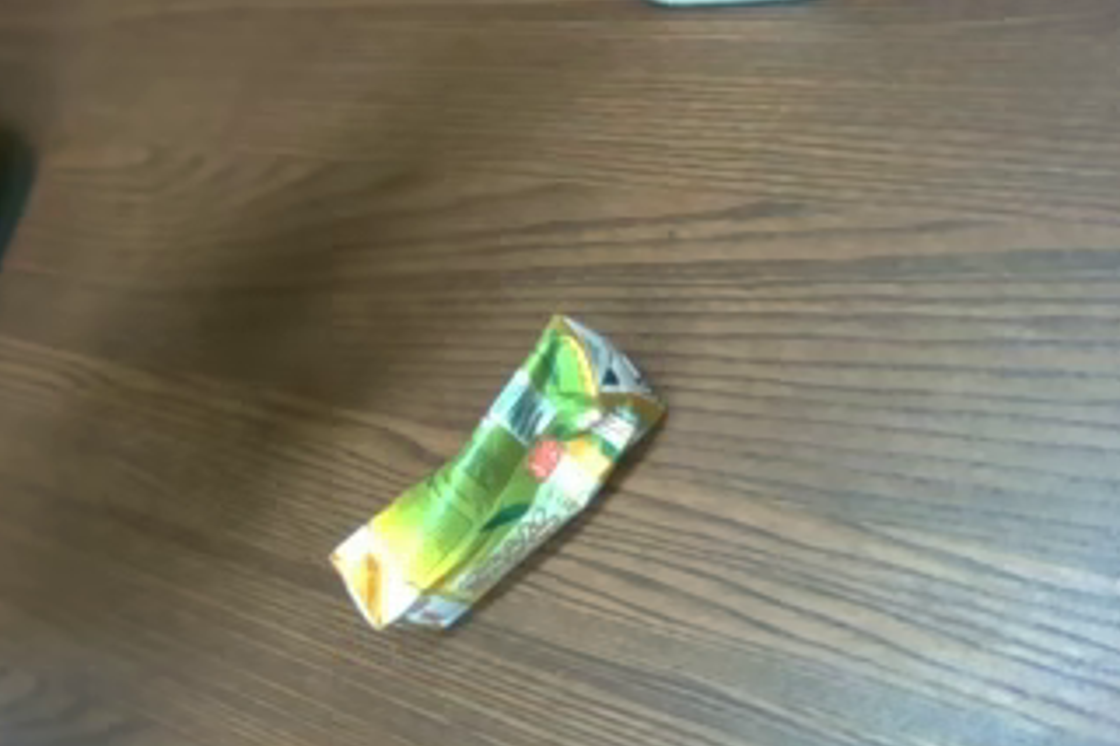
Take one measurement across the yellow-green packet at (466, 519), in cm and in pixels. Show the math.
Physical size: about 13.6 cm
Edges: (369, 622), (620, 358)
Size in the image = sqrt((620 - 369)^2 + (622 - 358)^2) = 364 px
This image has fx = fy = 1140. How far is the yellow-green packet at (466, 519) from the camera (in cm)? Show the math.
Depth = focal length * physical size / size in the image = 1140 * 13.6 / 364 = 42.6 cm
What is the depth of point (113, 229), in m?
0.631
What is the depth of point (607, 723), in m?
0.427
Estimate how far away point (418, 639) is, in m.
0.473
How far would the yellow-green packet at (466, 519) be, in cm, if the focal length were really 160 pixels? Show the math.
Depth = focal length * physical size / size in the image = 160 * 13.6 / 364 = 6.0 cm
